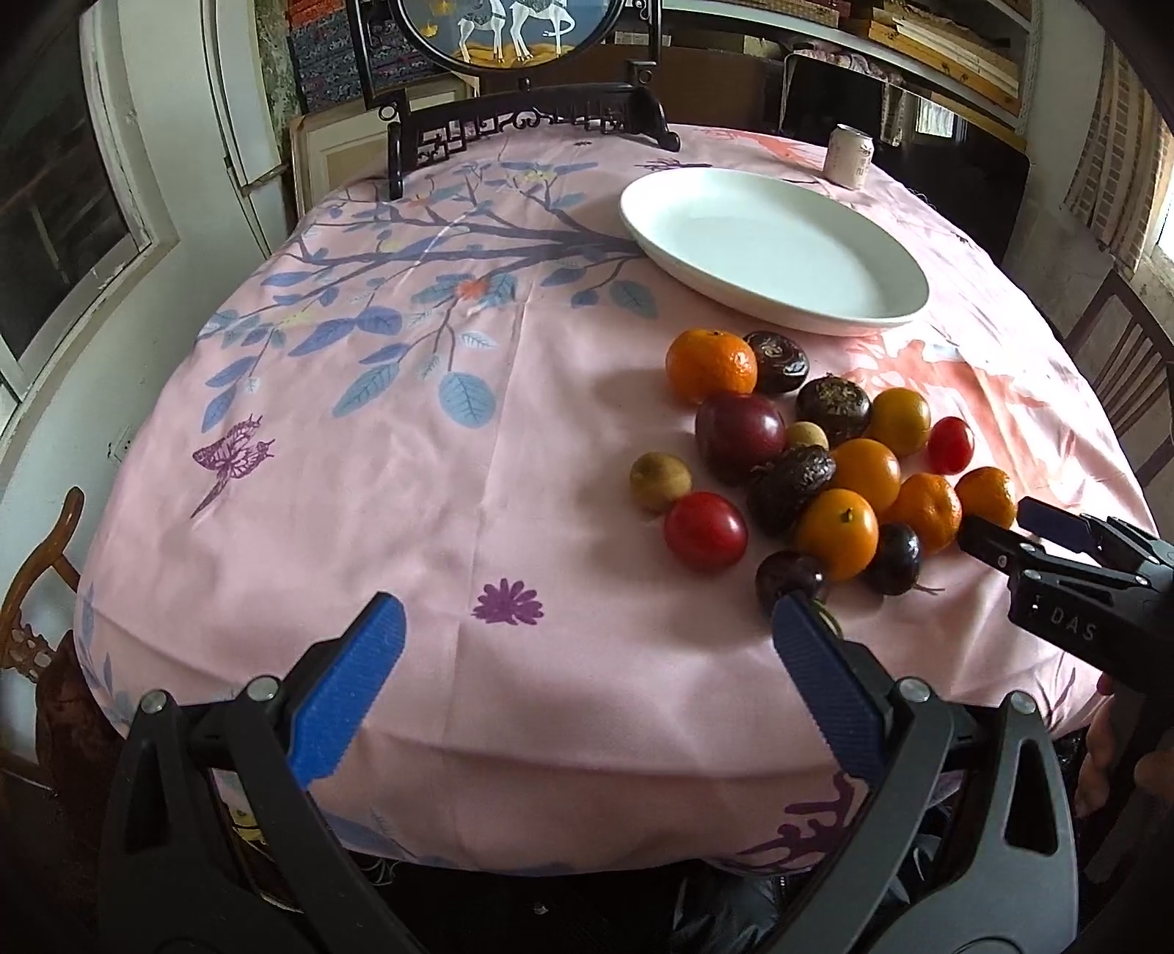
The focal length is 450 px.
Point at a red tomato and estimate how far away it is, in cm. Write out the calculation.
Position in the image: (703, 525)
Edge pixels: (679, 559), (733, 505)
Apparent size = √((733 - 679)² + (559 - 505)²) = 76 px
Physical size ≈ 2.8 cm
Distance from the camera = focal length × physical size / apparent size = 450 × 2.8 / 76 = 16.6 cm
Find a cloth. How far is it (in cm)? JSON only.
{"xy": [422, 409], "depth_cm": 22.1}
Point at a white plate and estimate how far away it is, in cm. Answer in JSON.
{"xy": [764, 246], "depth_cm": 31.5}
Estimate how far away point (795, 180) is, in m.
0.440
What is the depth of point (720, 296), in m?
0.245
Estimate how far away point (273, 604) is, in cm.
15.5
